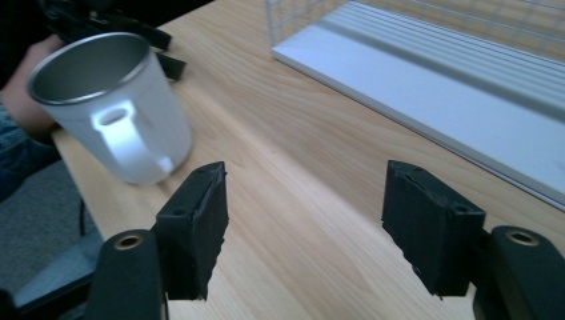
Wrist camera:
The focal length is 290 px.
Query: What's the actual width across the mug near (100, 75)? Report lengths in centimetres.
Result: I'd estimate 8.0 centimetres.
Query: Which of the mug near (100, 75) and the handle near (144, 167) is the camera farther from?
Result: The mug is deeper.
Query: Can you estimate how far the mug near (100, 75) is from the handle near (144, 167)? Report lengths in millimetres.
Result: 92 millimetres
